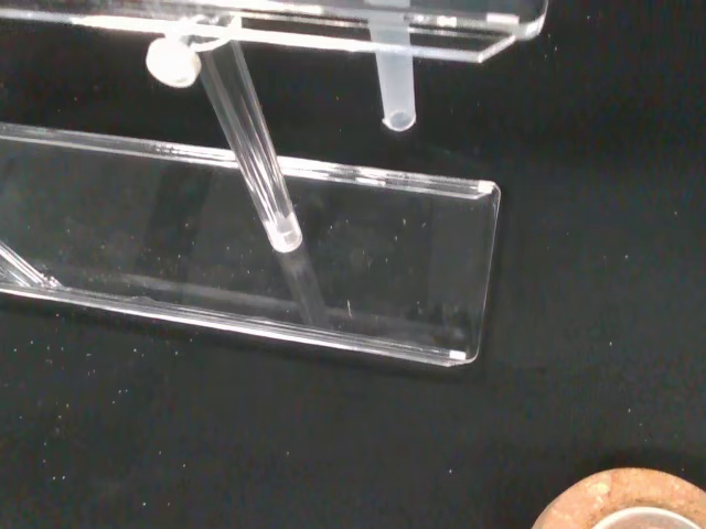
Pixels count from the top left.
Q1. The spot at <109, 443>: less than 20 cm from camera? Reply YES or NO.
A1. NO

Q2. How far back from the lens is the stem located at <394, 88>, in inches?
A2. 7.9 in.

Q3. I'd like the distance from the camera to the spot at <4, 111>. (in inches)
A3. 15.0 in or so.

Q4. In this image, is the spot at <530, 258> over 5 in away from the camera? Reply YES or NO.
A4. YES

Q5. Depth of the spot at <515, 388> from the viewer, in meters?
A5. I'd estimate 0.285 m.

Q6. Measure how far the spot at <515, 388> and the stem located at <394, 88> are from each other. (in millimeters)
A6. I get 146 mm.

